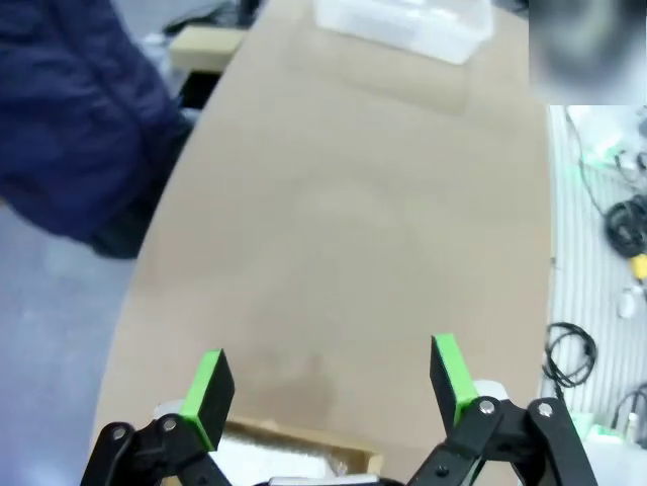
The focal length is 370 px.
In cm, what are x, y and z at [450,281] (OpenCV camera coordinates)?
(17.0, 4.6, 48.8)

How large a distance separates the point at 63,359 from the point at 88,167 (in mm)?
1213

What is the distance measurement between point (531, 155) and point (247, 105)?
49.1 cm

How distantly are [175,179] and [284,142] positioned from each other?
171 millimetres

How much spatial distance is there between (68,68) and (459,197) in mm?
591

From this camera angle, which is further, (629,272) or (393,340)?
(629,272)

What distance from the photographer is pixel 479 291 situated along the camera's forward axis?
488mm

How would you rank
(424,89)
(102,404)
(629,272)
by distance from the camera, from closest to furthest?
(102,404) < (424,89) < (629,272)

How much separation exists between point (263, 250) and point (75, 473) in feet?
4.83

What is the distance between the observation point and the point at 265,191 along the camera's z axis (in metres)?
0.51

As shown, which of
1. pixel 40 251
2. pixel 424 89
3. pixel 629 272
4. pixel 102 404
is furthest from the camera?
pixel 40 251

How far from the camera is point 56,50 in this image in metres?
0.33

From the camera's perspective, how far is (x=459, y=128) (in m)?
0.57

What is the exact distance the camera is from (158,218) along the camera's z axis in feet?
1.58

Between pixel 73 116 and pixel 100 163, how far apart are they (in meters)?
0.11

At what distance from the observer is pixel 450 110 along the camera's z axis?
57.6 centimetres

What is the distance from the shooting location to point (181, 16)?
1774 mm

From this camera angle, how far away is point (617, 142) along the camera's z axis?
67.2 cm

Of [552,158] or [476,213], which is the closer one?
[476,213]

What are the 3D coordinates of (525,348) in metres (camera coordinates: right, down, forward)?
(0.287, 0.145, 0.468)

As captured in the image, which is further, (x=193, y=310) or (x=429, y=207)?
(x=429, y=207)

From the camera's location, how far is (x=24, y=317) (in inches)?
49.92

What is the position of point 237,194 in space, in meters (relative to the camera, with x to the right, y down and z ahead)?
(-0.126, -0.075, 0.500)
